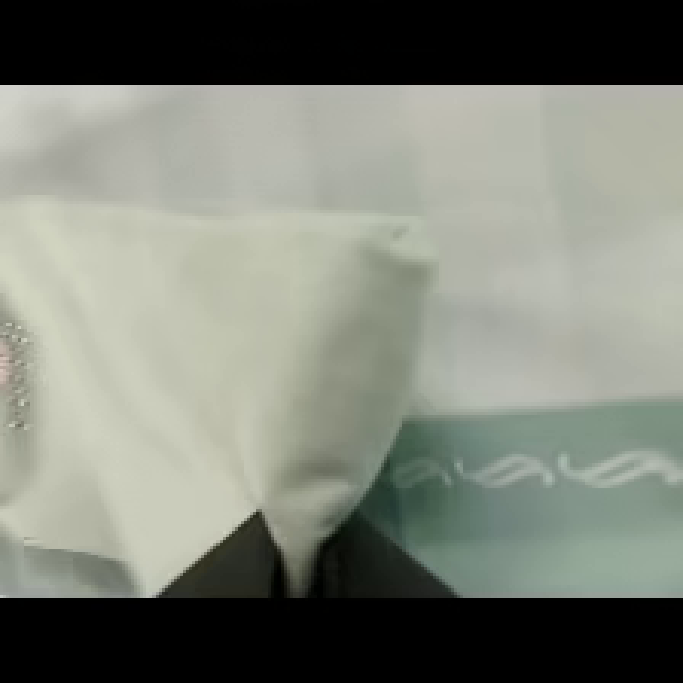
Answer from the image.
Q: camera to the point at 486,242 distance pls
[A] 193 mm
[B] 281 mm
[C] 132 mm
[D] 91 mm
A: [A] 193 mm
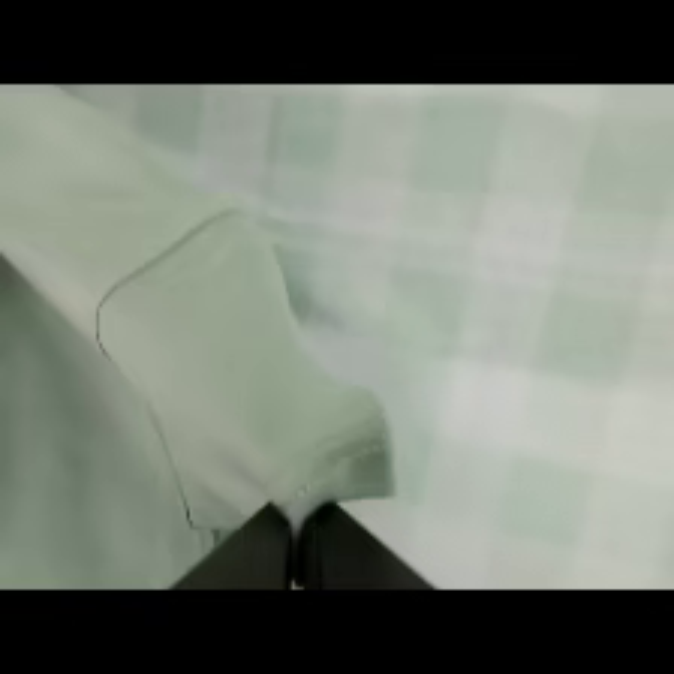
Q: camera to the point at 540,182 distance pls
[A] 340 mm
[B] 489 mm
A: [A] 340 mm
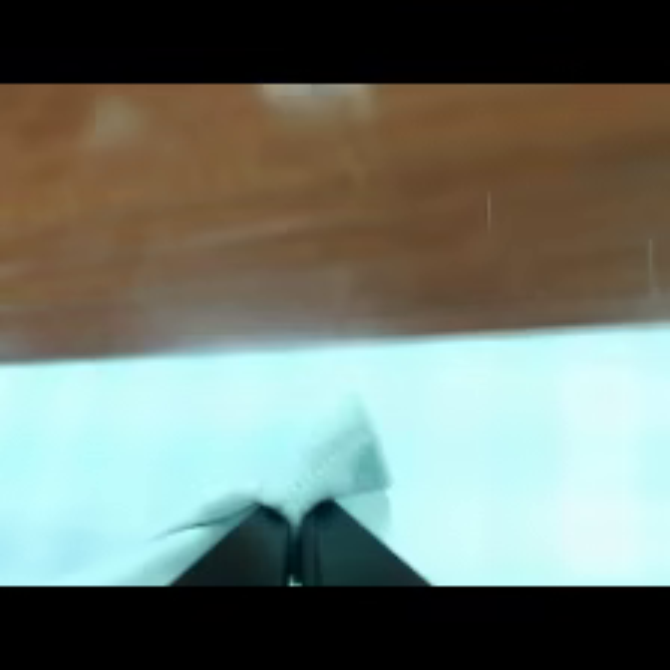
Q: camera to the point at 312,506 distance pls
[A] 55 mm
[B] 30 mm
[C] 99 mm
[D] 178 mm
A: [D] 178 mm
